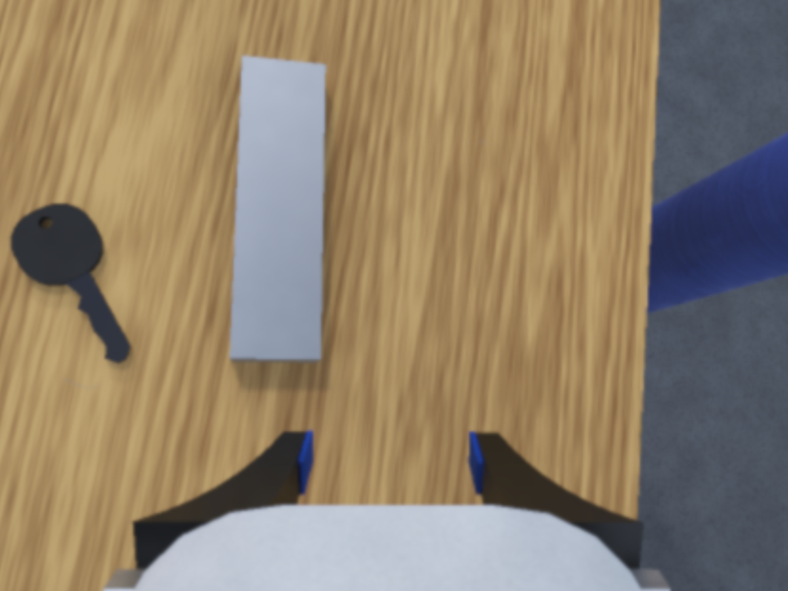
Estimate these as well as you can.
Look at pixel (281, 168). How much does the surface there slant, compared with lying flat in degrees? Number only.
0
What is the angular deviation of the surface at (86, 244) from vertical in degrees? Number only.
90
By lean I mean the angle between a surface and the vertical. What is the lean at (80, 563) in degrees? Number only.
90
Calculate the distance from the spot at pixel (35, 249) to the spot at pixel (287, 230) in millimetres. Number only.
77
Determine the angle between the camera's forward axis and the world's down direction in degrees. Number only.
15
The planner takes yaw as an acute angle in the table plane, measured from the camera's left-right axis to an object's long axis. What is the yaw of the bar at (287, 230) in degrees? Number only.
90
